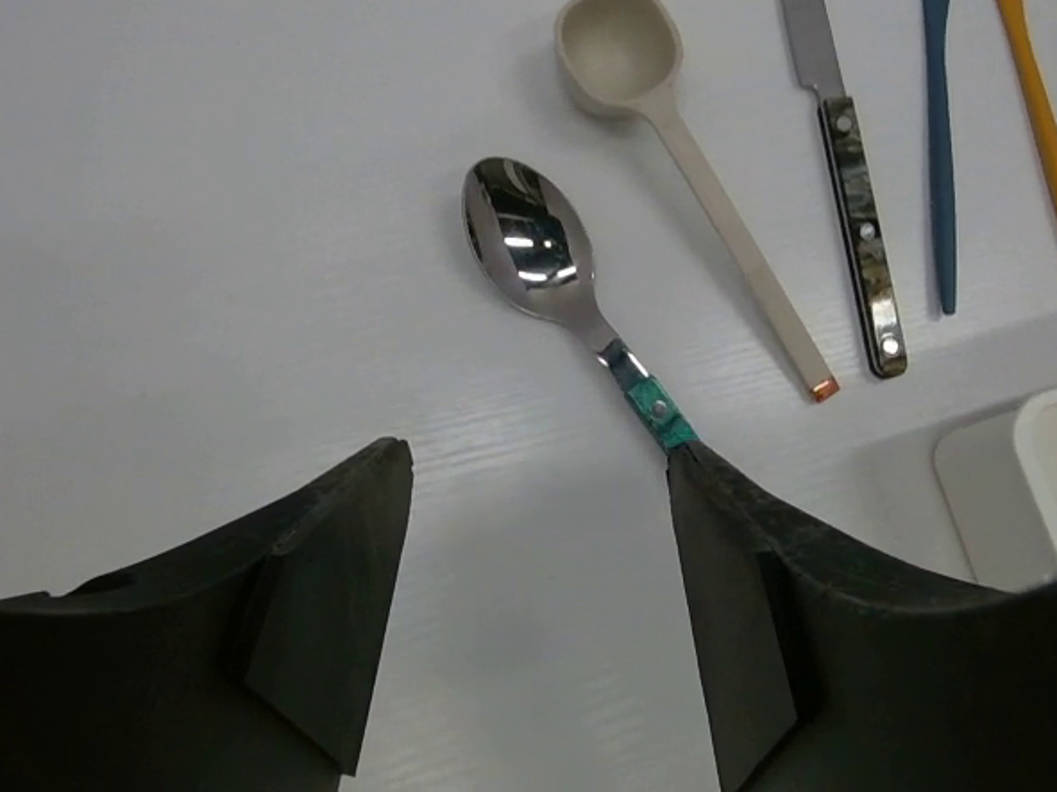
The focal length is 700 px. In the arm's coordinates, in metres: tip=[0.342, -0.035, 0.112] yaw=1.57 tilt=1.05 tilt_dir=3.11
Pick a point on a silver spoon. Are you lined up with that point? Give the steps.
Silver spoon: at (528, 236)
Going straight down, the gripper lands at: (535, 466)
Error right in the picture ≈ -0.003 m
Error up in the picture ≈ 0.080 m
Picture right, in the arm's axes = (cos(yaw), sin(yaw)) = (cos(1.57), sin(1.57)) = (0.001, 1.000)
Picture up, in the arm's axes = (-sin(yaw), cos(yaw)) = (-1.000, 0.001)
Move = error right * picture right + error up * picture up = -0.003 * (0.001, 1.000) + 0.080 * (-1.000, 0.001) = (-0.080, -0.003) m
Target = tip + move = (0.342, -0.035) + (-0.080, -0.003) = (0.262, -0.038) m
Length of the move = sqrt((-0.080)^2 + (-0.003)^2) = 0.080 m
Lined up (within 0.02 m)? 0.080 >= 0.02, so no
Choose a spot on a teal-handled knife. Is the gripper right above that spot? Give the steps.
Teal-handled knife: at (941, 211)
Going straight down, the gripper lands at: (535, 466)
Error right in the picture ≈ 0.164 m
Error up in the picture ≈ 0.101 m
Picture right, in the arm's axes = (cos(yaw), sin(yaw)) = (cos(1.57), sin(1.57)) = (0.001, 1.000)
Picture up, in the arm's axes = (-sin(yaw), cos(yaw)) = (-1.000, 0.001)
Move = error right * picture right + error up * picture up = 0.164 * (0.001, 1.000) + 0.101 * (-1.000, 0.001) = (-0.101, 0.164) m
Target = tip + move = (0.342, -0.035) + (-0.101, 0.164) = (0.241, 0.129) m
Length of the move = sqrt((-0.101)^2 + 0.164^2) = 0.193 m
Lined up (within 0.02 m)? 0.193 >= 0.02, so no
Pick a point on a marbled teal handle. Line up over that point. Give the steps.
Marbled teal handle: at (866, 247)
Going straight down, the gripper lands at: (535, 466)
Error right in the picture ≈ 0.129 m
Error up in the picture ≈ 0.084 m
Picture right, in the arm's axes = (cos(yaw), sin(yaw)) = (cos(1.57), sin(1.57)) = (0.001, 1.000)
Picture up, in the arm's axes = (-sin(yaw), cos(yaw)) = (-1.000, 0.001)
Move = error right * picture right + error up * picture up = 0.129 * (0.001, 1.000) + 0.084 * (-1.000, 0.001) = (-0.084, 0.129) m
Target = tip + move = (0.342, -0.035) + (-0.084, 0.129) = (0.258, 0.094) m
Length of the move = sqrt((-0.084)^2 + 0.129^2) = 0.154 m
Already lined up (within 0.02 m)? 0.154 >= 0.02, so no
